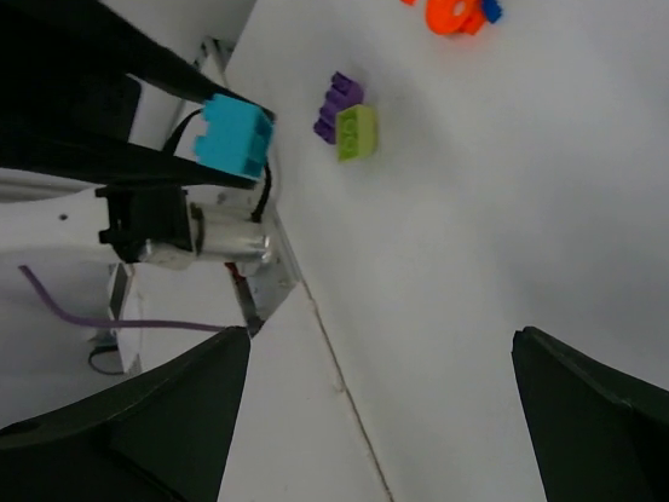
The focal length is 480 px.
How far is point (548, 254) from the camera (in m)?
0.315
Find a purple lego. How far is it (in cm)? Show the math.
Location: (346, 93)
Edge pixels: (318, 133), (352, 79)
Apparent span = sqrt((352 - 318)^2 + (133 - 79)^2) = 64 px
True span ≈ 6.2 cm
Distance = focal length * true span / apparent span = 480 * 6.2 / 64 = 46.5 cm
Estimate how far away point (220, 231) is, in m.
0.515
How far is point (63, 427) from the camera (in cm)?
7.4
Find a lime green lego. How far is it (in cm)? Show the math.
Location: (357, 122)
Edge pixels: (356, 105), (356, 157)
Apparent span = 157 - 105 = 52 px
True span ≈ 4.6 cm
Distance = focal length * true span / apparent span = 480 * 4.6 / 52 = 42.5 cm
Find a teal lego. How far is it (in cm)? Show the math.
Location: (232, 146)
Edge pixels: (225, 170), (243, 101)
Apparent span = sqrt((243 - 225)^2 + (170 - 101)^2) = 71 px
True span ≈ 3.1 cm
Distance = focal length * true span / apparent span = 480 * 3.1 / 71 = 21.0 cm
